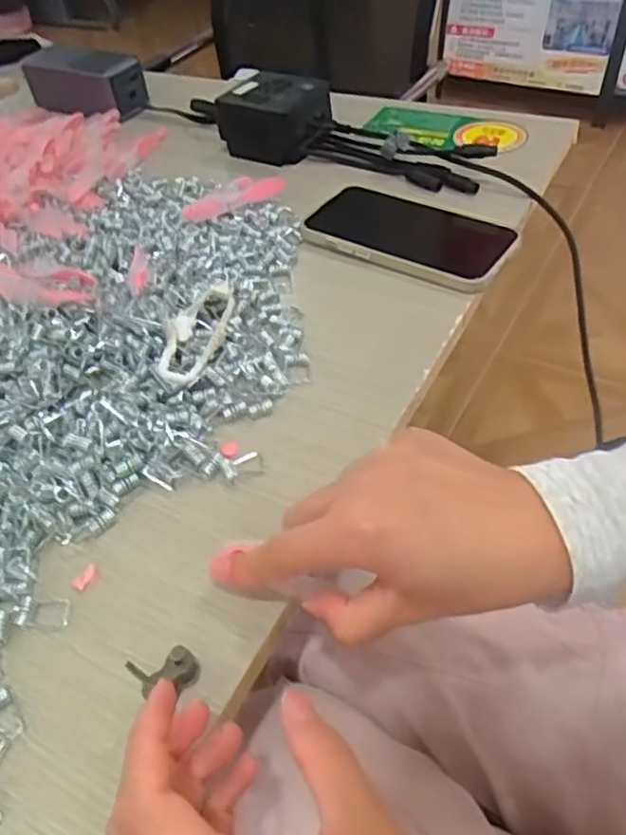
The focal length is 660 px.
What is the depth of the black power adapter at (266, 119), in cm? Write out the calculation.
Endpoints: (215, 119), (332, 119)
True span ~ 10.3 cm
Apparent span = 332 - 215 = 117 px
Distance = focal length * true span / apparent span = 660 * 10.3 / 117 = 58.1 cm
